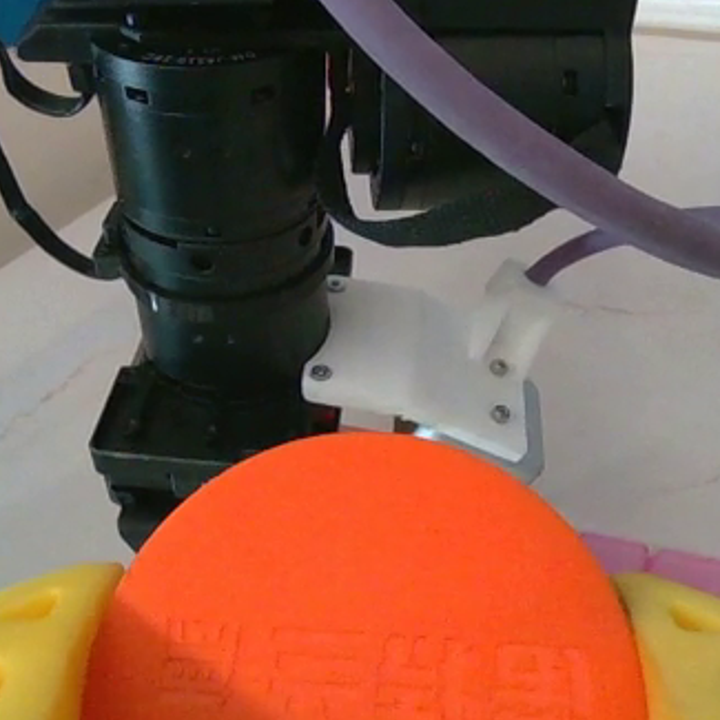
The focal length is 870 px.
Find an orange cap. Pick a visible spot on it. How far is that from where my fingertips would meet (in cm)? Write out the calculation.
Where the fingertips would meet: pixel (369, 619), depth ≈ 9.4 cm
Orange cap: pixel (368, 641), depth ≈ 7.5 cm
Forward = object depth - fingertip depth = 7.5 - 9.4 = -1.9 cm
Right of the fingertips ≈ 0.0 cm
Down from the fingertips ≈ -0.5 cm
Total distance = √(forward² + right² + down²) = √((-1.9)² + 0.0² + (-0.5)²) = 2.0 cm
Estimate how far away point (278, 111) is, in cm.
20.0
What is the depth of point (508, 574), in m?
0.078
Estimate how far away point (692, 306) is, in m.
0.432
